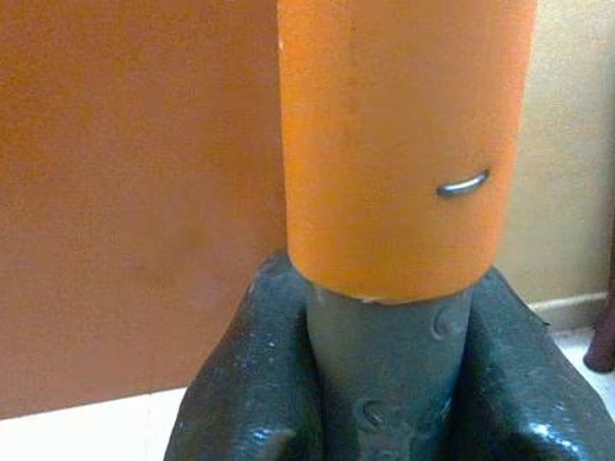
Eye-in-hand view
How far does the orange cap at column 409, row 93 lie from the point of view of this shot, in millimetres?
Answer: 53 millimetres
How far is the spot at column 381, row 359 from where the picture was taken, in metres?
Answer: 0.06 metres
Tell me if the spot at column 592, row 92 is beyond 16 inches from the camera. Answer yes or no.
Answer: yes
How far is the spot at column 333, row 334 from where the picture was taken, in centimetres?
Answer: 6 centimetres
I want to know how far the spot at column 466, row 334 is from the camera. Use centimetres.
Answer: 7 centimetres
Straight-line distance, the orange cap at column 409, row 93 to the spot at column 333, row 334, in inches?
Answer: 1 inch
